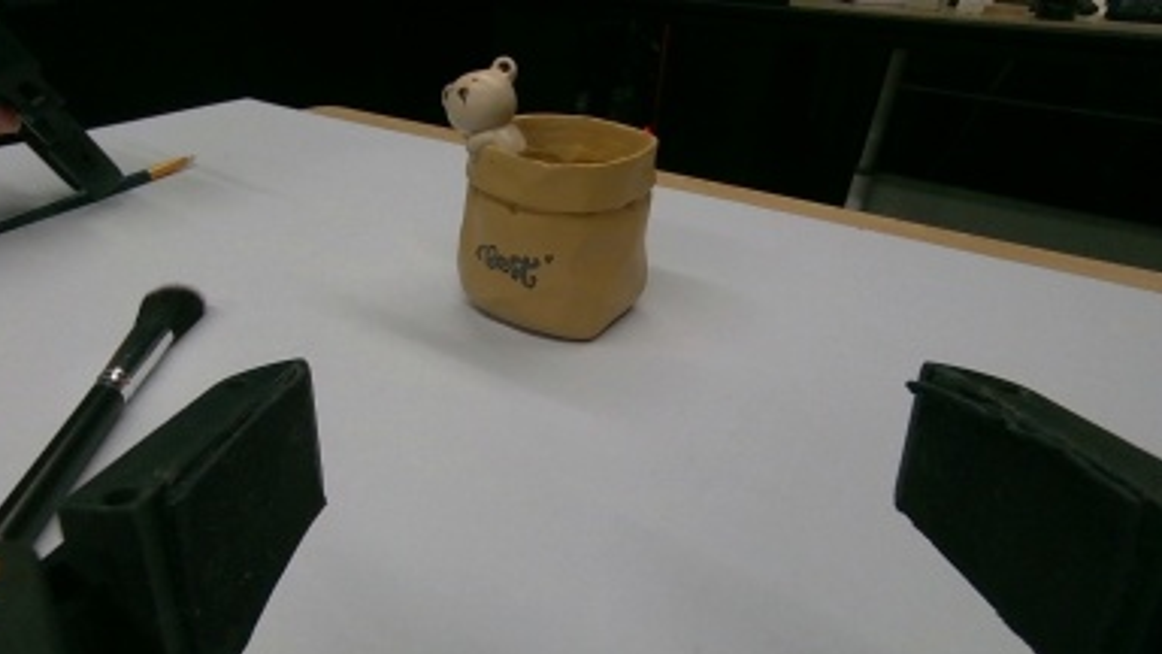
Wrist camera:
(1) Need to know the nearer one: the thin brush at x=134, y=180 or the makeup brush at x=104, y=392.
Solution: The makeup brush
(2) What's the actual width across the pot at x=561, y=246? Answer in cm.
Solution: Roughly 8 centimeters
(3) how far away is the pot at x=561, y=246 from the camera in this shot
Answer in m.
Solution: Roughly 0.26 meters
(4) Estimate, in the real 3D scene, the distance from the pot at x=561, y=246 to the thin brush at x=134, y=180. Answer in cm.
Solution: Roughly 34 centimeters
